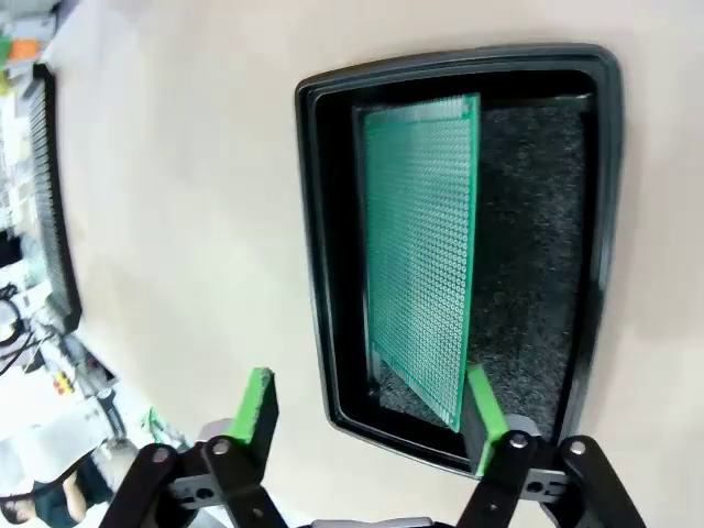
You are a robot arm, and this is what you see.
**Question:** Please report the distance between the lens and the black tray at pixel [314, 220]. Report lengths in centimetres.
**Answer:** 18.7

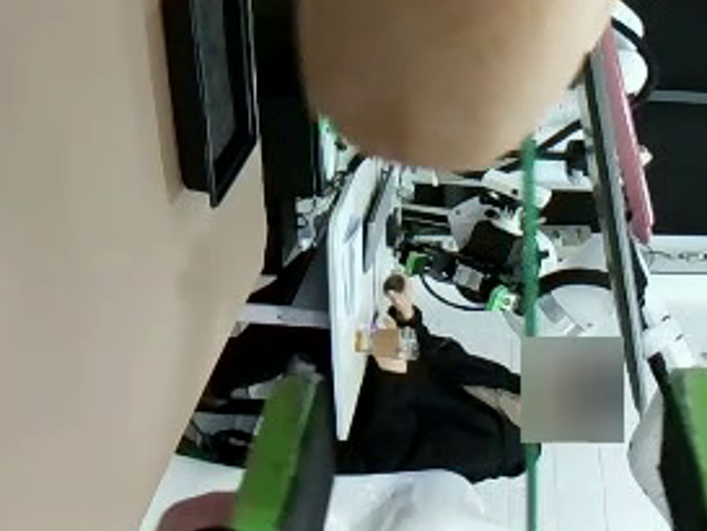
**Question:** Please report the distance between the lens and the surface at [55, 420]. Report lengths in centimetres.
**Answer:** 54.4

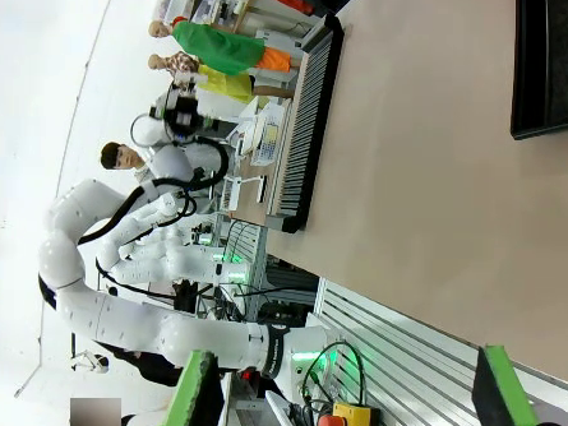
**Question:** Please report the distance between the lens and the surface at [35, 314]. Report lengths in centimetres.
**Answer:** 512.1

